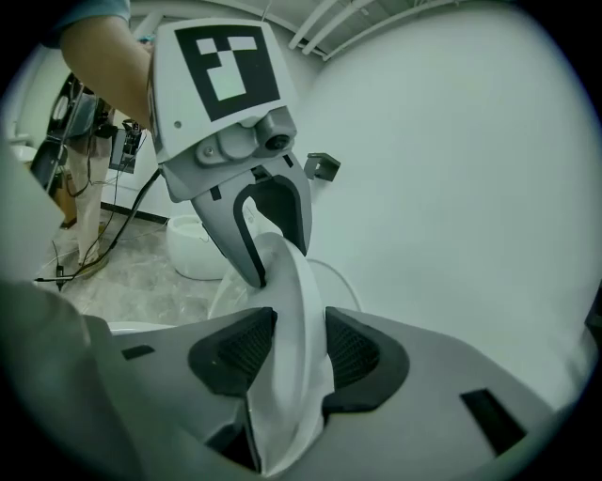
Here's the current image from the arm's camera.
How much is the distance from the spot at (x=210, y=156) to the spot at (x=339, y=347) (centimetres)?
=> 14.5 cm
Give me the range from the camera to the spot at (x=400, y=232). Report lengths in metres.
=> 0.368 m
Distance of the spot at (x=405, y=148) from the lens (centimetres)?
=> 37.6 cm
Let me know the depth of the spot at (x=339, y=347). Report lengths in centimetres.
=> 8.1 cm
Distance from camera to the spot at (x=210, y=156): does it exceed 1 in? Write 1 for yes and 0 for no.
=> 1
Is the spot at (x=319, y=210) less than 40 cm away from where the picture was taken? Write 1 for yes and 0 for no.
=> 0
